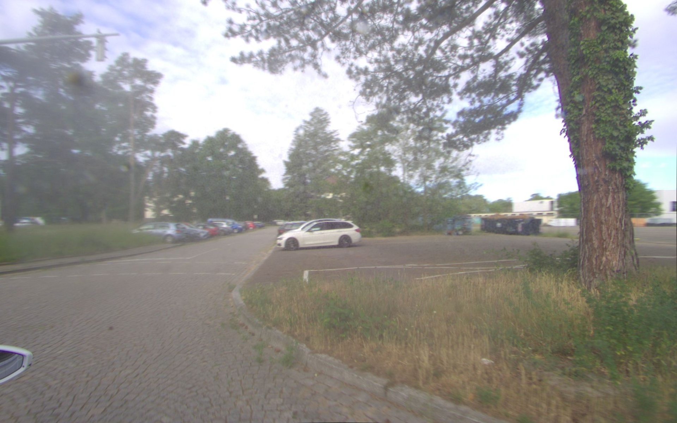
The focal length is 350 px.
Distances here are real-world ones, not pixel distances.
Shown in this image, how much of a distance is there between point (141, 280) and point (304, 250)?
991cm

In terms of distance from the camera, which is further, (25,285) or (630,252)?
(25,285)

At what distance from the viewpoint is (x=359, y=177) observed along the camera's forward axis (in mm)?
28871

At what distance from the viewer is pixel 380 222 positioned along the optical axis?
2604 centimetres

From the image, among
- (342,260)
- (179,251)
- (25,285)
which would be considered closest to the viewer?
(25,285)

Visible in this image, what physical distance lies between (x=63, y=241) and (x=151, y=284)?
10006 mm

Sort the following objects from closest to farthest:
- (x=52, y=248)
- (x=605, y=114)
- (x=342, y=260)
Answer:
1. (x=605, y=114)
2. (x=342, y=260)
3. (x=52, y=248)

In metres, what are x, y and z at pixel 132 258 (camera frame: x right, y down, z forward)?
(-8.80, 1.65, 14.75)

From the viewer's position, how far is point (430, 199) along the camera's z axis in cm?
2973

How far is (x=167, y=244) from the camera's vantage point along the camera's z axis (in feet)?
70.0

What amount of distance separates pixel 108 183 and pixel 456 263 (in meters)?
25.0

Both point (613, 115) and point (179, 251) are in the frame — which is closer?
point (613, 115)

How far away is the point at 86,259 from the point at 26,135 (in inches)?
714

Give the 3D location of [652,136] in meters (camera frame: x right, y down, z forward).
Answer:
(5.05, -1.26, 5.58)

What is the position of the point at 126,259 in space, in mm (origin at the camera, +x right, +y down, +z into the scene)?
(-8695, 1640, 14170)

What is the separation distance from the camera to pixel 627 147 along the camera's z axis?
5.50 meters

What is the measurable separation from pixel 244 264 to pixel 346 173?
16.1 m

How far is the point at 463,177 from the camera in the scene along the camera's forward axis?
90.2 feet

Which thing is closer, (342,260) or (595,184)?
(595,184)

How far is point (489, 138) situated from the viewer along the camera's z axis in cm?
1363

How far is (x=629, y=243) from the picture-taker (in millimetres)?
6100

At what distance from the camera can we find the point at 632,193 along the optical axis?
18.6 ft

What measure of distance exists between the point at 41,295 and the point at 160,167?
6974 cm
